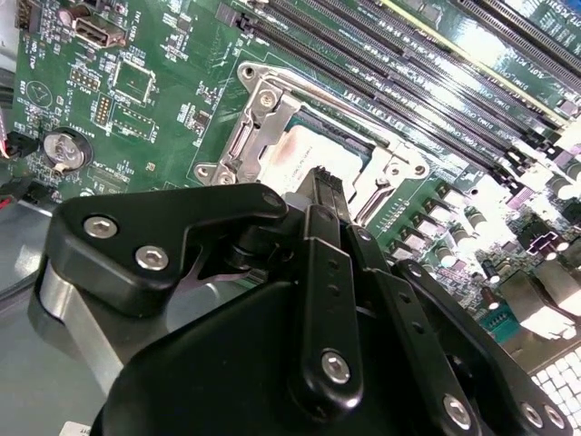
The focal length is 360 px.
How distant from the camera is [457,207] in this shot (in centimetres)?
18.1

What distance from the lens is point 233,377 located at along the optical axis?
0.062m

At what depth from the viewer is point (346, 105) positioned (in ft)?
0.530

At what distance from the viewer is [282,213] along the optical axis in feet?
0.369

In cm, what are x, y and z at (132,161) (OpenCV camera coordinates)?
(-8.2, -2.9, 18.6)

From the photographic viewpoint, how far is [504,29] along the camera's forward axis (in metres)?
0.138

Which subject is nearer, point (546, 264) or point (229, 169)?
point (229, 169)

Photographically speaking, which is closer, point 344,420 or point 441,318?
point 344,420

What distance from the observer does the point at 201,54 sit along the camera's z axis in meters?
0.156

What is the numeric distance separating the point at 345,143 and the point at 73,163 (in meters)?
0.139

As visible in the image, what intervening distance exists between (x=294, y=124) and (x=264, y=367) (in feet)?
0.394

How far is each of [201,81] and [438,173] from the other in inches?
4.78

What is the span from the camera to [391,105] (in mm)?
160

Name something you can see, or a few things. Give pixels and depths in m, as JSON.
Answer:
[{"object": "socket", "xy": [271, 136], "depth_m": 0.166}]

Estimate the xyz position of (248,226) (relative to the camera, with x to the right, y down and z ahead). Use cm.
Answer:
(-1.2, 0.3, 10.7)

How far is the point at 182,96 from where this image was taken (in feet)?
0.546

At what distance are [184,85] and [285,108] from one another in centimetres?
4.8

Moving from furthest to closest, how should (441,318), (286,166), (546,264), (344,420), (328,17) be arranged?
(546,264), (286,166), (328,17), (441,318), (344,420)
